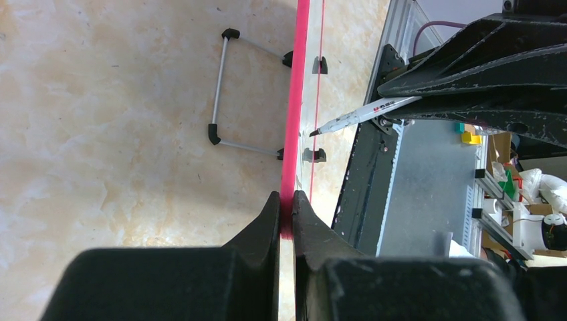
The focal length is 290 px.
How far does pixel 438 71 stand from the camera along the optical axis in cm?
18.5

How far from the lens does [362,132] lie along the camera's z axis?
53.9 centimetres

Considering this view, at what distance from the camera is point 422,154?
0.669 meters

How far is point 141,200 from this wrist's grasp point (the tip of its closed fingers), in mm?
212

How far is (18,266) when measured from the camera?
0.235m

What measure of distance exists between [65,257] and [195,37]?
0.271 metres

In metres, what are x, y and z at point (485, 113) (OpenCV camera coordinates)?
(0.115, -0.028, 0.167)

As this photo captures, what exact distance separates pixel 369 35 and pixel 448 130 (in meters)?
0.360

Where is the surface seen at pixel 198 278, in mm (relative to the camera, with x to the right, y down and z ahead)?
(-10, 13, 31)

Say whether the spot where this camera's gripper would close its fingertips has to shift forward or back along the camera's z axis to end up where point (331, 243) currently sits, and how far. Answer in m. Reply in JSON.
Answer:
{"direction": "back", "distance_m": 0.068}

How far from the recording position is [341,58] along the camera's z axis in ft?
1.735

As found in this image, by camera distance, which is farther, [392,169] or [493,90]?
[392,169]

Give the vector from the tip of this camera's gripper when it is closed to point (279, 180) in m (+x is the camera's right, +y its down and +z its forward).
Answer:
(-0.012, 0.009, 0.259)

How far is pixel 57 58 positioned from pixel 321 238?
0.311 m

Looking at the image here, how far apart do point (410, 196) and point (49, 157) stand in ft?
1.978

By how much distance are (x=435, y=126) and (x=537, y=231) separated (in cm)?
55.7

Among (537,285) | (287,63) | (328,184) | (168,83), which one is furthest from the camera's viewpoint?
(537,285)

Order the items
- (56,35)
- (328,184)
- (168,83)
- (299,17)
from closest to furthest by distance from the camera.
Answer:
(299,17) < (56,35) < (168,83) < (328,184)

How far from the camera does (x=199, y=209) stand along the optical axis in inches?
13.12

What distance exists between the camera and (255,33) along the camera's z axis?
40.9 cm

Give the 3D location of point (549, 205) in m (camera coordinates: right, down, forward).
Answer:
(2.136, 0.368, 2.336)

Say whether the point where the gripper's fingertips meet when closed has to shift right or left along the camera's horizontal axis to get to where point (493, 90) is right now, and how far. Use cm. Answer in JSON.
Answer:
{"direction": "right", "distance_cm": 11.8}

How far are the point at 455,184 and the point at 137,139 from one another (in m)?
0.759

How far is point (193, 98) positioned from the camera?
1.125 feet

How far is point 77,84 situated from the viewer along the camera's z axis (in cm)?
27.3

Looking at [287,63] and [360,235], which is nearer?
[287,63]

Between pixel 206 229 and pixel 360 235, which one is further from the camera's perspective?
pixel 360 235
